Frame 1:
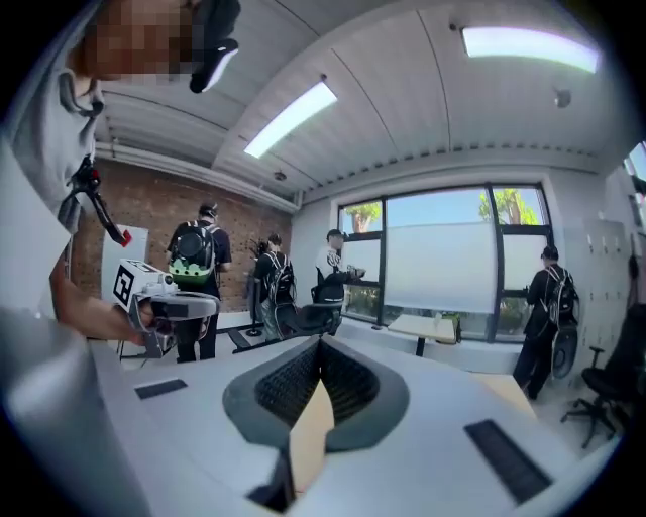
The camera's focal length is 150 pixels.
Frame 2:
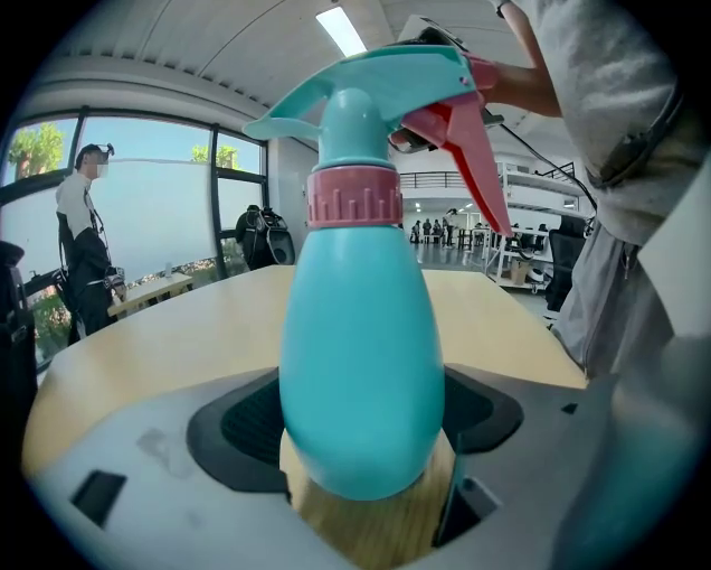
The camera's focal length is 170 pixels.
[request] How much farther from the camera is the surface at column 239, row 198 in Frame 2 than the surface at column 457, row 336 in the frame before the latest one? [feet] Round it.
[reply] 2
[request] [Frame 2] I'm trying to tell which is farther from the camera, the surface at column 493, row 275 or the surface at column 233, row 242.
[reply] surface at column 493, row 275
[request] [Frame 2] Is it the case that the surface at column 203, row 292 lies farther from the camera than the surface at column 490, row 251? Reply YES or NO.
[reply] NO.
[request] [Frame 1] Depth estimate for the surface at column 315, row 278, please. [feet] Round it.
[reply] 10
